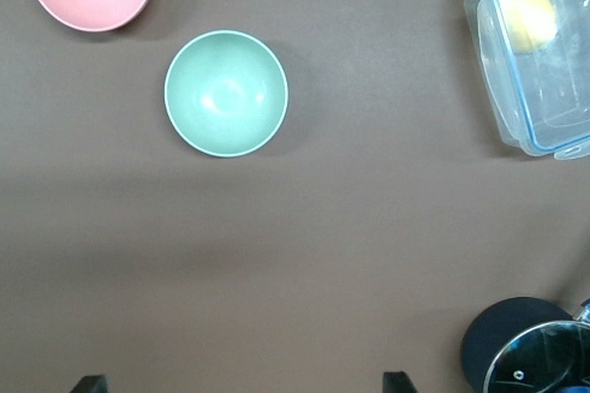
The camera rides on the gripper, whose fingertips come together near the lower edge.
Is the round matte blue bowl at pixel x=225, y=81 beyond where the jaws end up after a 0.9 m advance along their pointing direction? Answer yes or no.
no
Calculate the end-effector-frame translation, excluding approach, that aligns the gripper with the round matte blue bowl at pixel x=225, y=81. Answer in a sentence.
Pointing the fingers straight at the round matte blue bowl at pixel x=225, y=81 calls for a shift of 0.047 m to the left and 0.165 m up.
